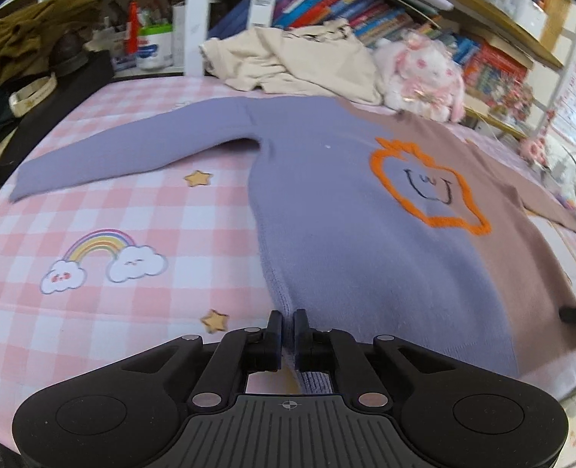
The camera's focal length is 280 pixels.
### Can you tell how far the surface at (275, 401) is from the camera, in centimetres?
I'd say 6 cm.

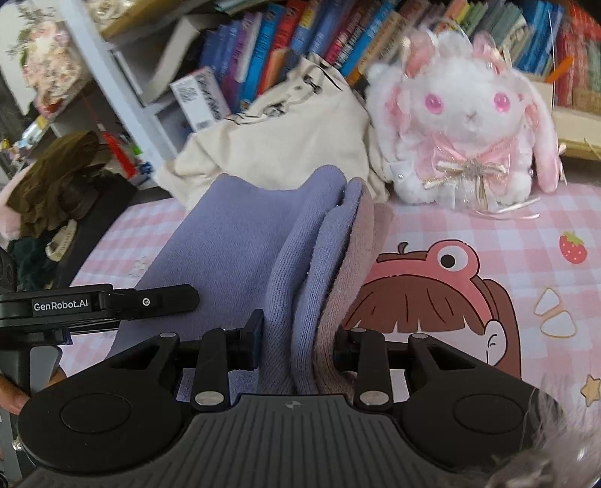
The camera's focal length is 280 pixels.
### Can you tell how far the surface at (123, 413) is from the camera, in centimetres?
I'd say 4 cm.

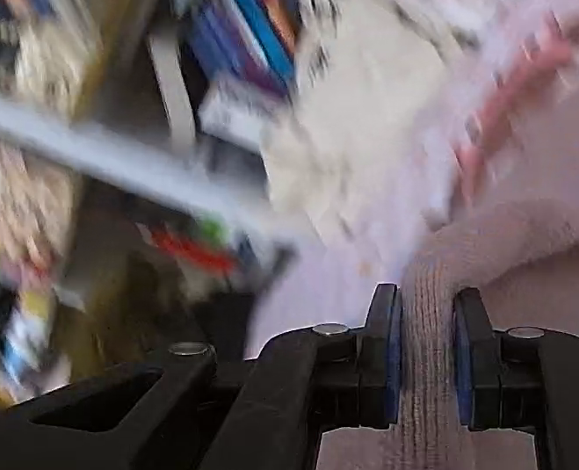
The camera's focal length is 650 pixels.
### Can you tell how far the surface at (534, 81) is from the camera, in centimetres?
I'd say 45 cm.

